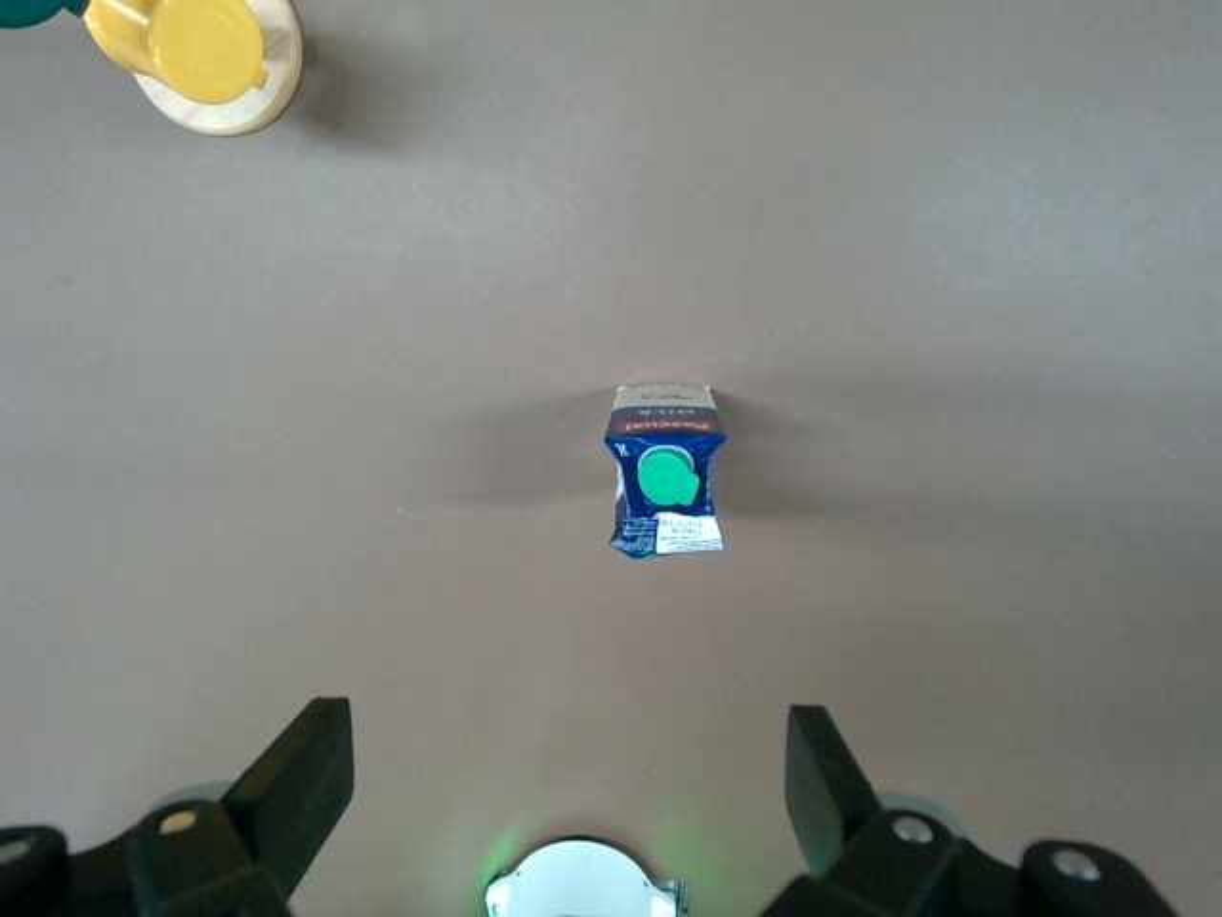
the green cap at <669, 476> width, estimated (cm): 3.3
